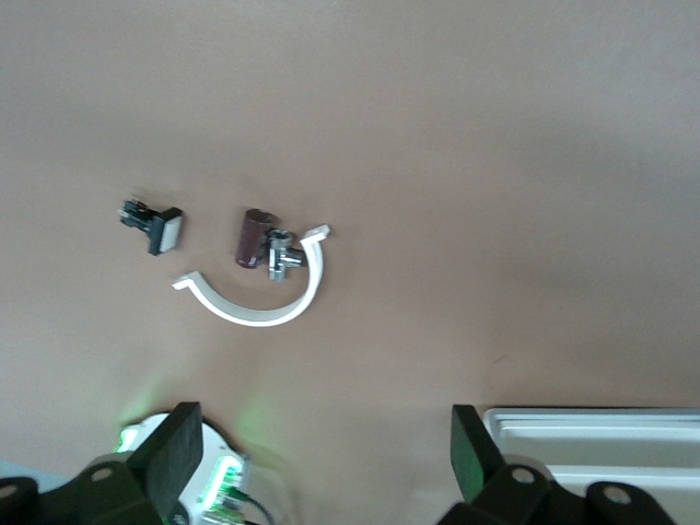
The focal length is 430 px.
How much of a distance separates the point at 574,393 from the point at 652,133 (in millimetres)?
319

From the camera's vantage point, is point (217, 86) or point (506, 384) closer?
point (217, 86)

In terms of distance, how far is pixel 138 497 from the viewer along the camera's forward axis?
0.091 meters

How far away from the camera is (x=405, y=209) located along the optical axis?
443mm

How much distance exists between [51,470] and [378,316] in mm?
676

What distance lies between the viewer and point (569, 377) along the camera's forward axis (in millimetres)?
523

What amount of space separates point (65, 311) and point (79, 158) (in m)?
0.224

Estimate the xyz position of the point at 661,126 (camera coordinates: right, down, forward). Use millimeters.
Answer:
(278, -127, 380)

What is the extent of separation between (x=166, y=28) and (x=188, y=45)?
0.90 inches

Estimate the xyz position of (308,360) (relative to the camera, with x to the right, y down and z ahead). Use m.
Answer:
(-0.058, 0.122, 0.556)

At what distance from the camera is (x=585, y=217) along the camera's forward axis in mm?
426

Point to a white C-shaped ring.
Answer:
(263, 317)

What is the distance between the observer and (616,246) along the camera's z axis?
17.20 inches

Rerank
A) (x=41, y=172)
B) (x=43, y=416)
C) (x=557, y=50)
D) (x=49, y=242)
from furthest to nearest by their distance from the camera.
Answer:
(x=43, y=416), (x=49, y=242), (x=41, y=172), (x=557, y=50)

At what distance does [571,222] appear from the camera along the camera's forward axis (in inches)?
16.93

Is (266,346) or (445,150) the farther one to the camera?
(266,346)

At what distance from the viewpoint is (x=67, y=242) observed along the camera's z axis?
0.511 metres

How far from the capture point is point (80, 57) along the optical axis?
407mm
